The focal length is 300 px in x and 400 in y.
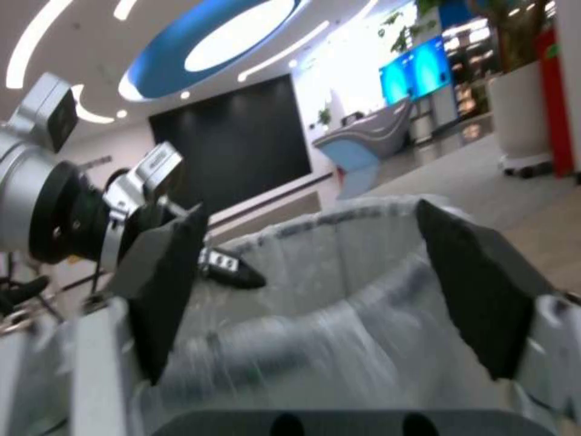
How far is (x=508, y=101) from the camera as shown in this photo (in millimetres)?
1633

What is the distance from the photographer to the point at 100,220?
22.0 centimetres

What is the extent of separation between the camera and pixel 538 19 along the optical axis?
62.46 inches

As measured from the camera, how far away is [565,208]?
1109 mm

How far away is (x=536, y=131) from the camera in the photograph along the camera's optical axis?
158.1 cm

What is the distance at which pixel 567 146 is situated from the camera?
1.404m

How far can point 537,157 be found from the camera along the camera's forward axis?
1.601m

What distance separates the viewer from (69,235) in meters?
0.217

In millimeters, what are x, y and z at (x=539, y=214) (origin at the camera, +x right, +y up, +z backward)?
(984, 9, -1154)

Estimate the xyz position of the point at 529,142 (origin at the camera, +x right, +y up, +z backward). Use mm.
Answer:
(1325, 311, -1622)

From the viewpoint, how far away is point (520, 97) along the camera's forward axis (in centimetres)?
158.1

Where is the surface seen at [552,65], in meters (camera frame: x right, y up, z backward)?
(1.249, 0.545, -1.398)

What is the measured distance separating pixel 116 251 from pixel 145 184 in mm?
45
